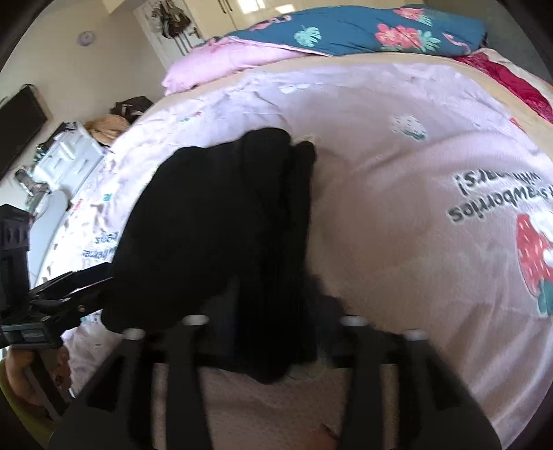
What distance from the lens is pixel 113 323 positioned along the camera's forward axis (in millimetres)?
137

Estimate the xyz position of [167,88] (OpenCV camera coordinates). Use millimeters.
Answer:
(-715, -924, 1046)

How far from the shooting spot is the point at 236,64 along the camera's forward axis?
0.804m

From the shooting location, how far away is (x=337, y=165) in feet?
0.715

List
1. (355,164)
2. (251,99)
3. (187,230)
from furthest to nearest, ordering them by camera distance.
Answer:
(251,99)
(355,164)
(187,230)

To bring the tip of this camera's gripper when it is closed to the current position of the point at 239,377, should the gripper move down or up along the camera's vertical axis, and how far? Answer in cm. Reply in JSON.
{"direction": "down", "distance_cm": 6.9}

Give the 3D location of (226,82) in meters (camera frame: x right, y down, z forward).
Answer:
(-0.206, -0.611, 0.727)

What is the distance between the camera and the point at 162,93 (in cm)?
235.9

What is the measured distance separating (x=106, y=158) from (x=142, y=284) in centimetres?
79.2

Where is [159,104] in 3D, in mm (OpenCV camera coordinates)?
(-717, -760, 1007)

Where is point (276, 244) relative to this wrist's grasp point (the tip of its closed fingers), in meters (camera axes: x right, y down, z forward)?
(0.000, -0.025, 0.012)

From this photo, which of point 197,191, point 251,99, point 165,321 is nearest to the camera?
point 165,321

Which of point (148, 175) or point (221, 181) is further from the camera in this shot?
point (148, 175)

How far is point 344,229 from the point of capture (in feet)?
0.567

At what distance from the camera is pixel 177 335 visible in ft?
0.214

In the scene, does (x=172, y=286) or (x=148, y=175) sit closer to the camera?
(x=172, y=286)

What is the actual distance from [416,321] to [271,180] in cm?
14.9

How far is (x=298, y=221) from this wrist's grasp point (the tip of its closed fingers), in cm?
5.1

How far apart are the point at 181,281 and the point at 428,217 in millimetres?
208

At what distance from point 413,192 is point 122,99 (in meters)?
2.868

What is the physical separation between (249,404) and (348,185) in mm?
205

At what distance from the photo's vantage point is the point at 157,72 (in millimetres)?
2151

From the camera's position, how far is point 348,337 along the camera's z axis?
0.224ft

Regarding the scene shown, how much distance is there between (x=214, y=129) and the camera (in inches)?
14.87

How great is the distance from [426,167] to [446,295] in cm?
13.6

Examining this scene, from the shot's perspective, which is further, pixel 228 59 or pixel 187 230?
pixel 228 59

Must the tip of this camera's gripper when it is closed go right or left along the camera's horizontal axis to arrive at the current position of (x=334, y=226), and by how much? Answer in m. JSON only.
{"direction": "right", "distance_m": 0.050}
